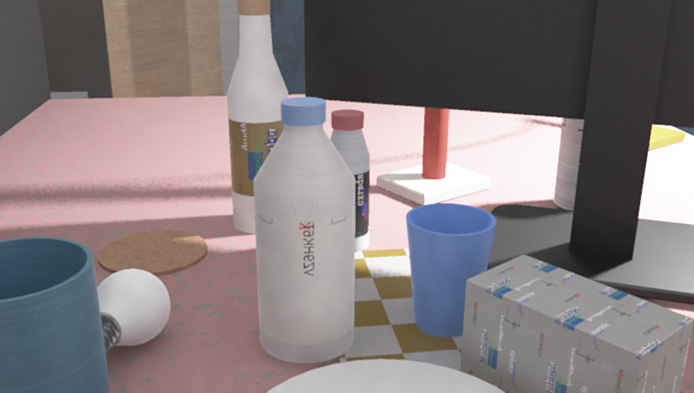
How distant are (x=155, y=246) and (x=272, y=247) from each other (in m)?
0.25

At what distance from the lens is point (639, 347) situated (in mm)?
391

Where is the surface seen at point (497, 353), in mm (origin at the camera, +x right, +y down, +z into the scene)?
(97, 101, 462)

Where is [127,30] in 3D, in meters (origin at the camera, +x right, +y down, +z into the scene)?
(-1.231, -0.929, 4.033)

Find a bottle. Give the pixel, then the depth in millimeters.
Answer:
(253, 108), 686 millimeters

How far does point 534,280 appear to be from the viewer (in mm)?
467

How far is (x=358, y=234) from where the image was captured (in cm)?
67.8

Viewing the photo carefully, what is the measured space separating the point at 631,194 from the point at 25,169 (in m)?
0.73

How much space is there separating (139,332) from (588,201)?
0.40 metres

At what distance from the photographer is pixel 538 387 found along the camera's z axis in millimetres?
443

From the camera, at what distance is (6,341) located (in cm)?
35.9

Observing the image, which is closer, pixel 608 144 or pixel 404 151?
pixel 608 144

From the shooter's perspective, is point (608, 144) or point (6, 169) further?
point (6, 169)

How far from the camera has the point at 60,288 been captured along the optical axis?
36.9 centimetres

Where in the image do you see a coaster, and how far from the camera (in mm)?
[153, 252], 675 mm

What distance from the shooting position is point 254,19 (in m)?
0.67

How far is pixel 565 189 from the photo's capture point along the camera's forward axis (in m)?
0.78

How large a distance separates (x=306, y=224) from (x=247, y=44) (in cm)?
27.6

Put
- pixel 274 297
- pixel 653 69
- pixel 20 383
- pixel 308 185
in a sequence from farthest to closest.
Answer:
pixel 653 69
pixel 274 297
pixel 308 185
pixel 20 383
